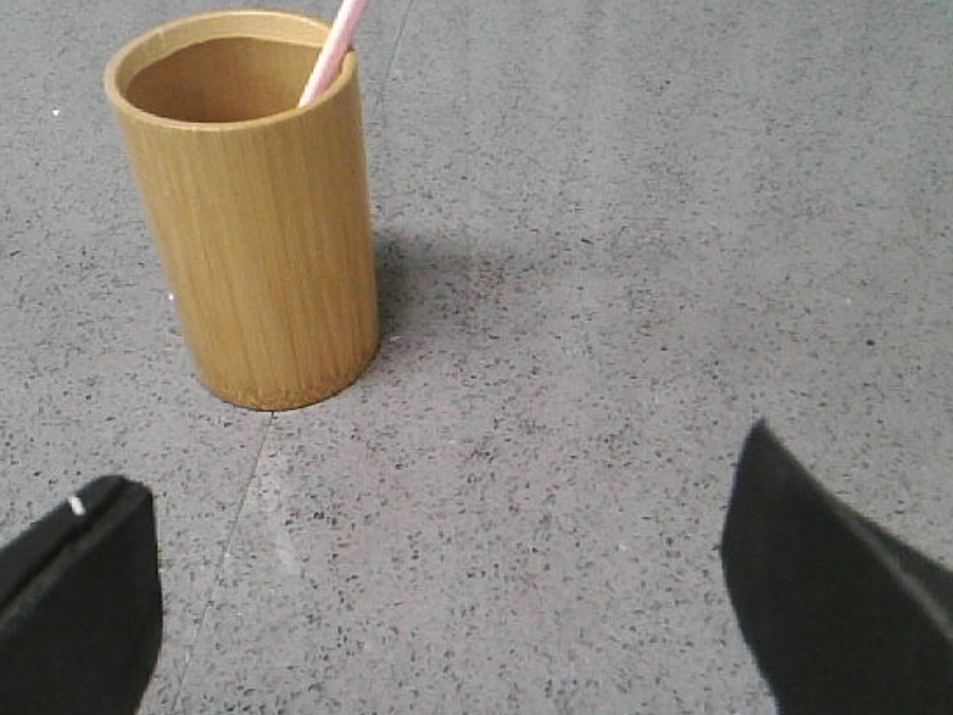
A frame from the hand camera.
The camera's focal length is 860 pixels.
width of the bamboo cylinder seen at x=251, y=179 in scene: 3 inches
